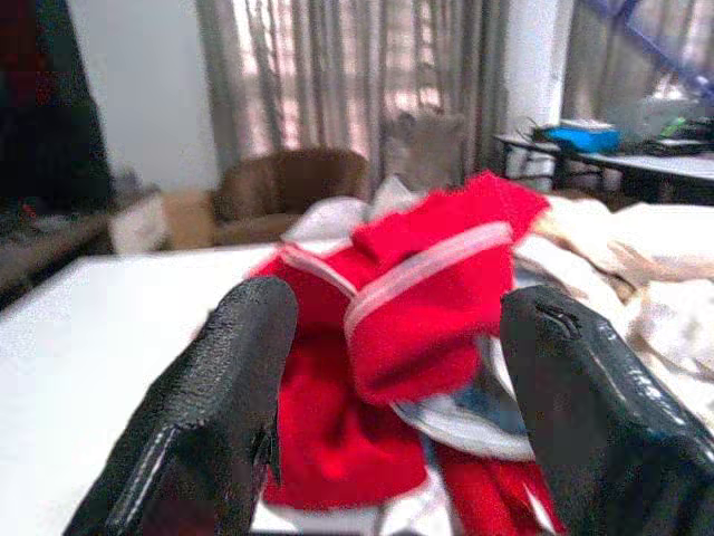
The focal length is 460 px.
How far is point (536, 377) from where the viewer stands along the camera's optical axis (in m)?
0.084

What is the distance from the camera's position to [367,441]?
26.7 centimetres

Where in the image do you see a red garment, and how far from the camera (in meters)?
(435,290), 0.232 meters

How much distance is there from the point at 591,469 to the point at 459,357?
17.9 centimetres

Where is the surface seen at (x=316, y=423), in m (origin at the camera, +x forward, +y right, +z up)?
(0.273, -0.026, -0.096)

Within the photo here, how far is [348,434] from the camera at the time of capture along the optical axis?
0.270 m

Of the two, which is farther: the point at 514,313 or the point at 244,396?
the point at 514,313

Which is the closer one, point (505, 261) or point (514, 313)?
point (514, 313)

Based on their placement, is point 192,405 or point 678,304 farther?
point 678,304

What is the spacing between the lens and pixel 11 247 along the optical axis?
1072 mm

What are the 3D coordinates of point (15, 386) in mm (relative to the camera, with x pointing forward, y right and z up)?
(429, -331, -115)

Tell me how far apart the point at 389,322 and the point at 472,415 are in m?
0.085

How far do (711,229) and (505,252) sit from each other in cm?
23.8

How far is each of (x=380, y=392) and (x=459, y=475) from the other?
0.249 ft

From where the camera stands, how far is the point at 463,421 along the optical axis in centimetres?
25.9

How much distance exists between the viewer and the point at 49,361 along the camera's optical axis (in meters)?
0.469

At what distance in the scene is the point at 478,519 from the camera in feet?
0.782

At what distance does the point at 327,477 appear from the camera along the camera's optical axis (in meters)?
0.258
